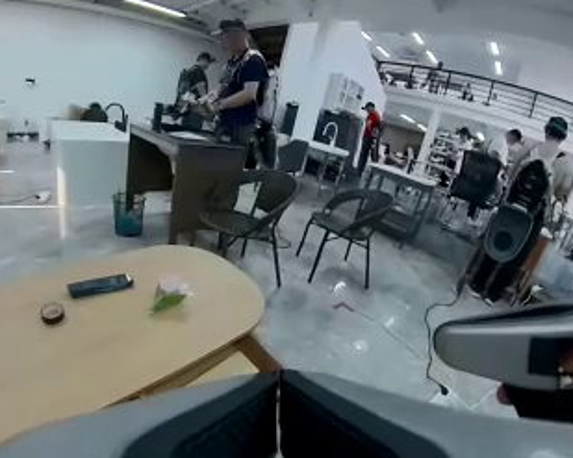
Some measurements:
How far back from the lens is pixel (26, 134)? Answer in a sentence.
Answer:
The estimated depth of pixel (26, 134) from the camera is 3.62 m.
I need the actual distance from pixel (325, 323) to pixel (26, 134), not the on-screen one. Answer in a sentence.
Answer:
The segment joining pixel (325, 323) and pixel (26, 134) has a length of 5.53 m.
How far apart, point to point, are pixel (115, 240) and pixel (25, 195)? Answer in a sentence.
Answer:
A string stretched from pixel (115, 240) to pixel (25, 195) would measure 1.26 m.
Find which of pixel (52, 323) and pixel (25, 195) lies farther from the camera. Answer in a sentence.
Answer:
Of pixel (52, 323) and pixel (25, 195), the one farther from the camera is pixel (25, 195).
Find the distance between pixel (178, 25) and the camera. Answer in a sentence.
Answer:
The estimated depth of pixel (178, 25) from the camera is 4.39 m.
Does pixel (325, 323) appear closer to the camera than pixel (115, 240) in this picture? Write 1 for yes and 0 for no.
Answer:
1
